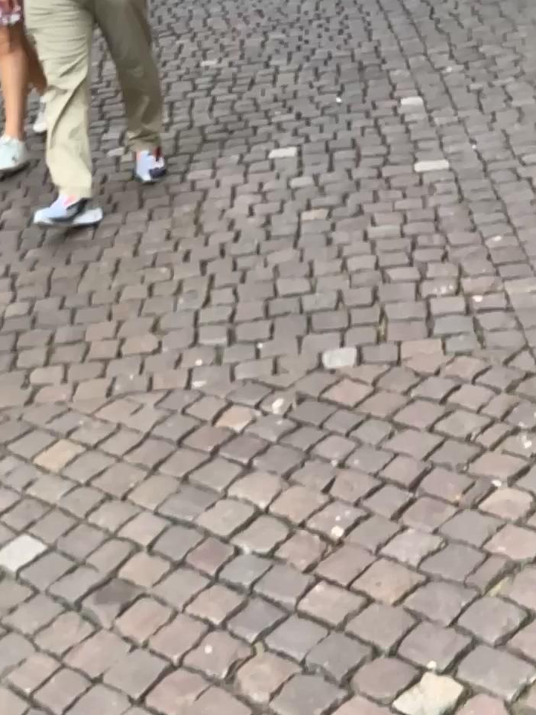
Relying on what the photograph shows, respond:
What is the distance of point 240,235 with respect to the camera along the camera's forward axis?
3.88m

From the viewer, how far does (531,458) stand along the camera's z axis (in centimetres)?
257

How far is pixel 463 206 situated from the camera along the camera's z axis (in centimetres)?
385

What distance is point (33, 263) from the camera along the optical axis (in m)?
3.96

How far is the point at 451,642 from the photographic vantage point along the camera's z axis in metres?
2.11

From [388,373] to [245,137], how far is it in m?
1.90

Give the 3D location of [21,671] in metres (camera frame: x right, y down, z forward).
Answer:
(-0.45, 0.57, 2.20)

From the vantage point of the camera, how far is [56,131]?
4601 millimetres

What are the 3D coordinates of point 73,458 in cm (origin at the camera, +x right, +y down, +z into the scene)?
(-45, 24, 284)

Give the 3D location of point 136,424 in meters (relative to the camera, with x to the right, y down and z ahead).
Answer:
(-0.31, 0.16, 2.93)

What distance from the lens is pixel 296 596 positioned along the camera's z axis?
7.49 feet

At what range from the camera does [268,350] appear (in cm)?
317

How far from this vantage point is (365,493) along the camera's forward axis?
2.54 meters
